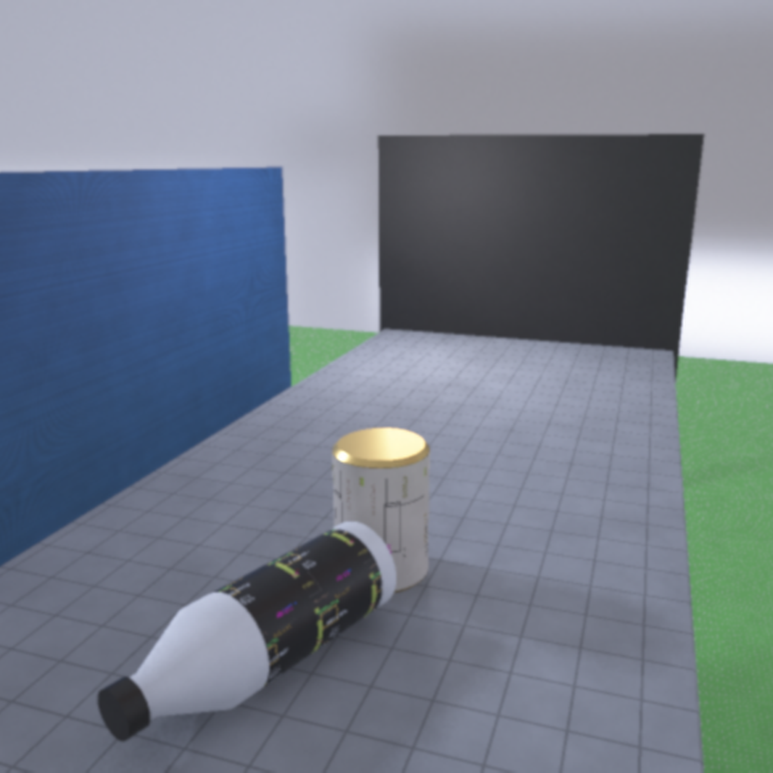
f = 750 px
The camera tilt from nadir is 73 degrees.
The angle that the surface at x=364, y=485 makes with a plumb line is 0 degrees.
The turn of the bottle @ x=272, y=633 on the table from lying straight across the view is 50 degrees.
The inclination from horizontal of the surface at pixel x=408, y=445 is 0 degrees.
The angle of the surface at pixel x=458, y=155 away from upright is 0 degrees.
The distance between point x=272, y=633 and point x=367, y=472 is 14 centimetres.
